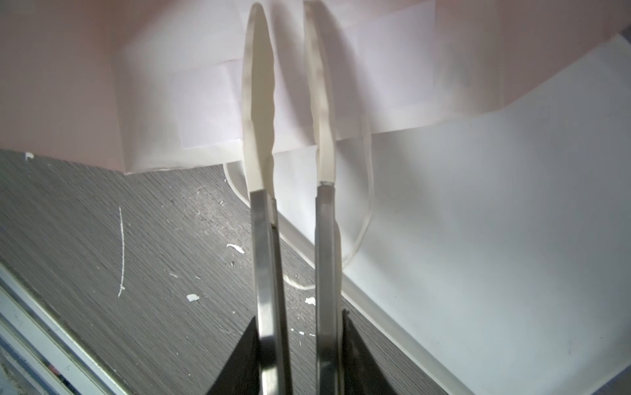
Is the surface at 346,24 nearer than 5 cm to the camera or not? Reply YES or NO.
NO
How far does the camera sit from the surface at 529,328? (in cm) Use a full sentence.
The scene depth at the surface at 529,328 is 16.3 cm.
is the surface at 513,251 nearer to camera compared to the surface at 115,235
Reply YES or NO.
YES
depth from camera for the surface at 115,331
(in cm) Use a full sentence.
Along the camera's viewing axis, the surface at 115,331 is 21.1 cm out.
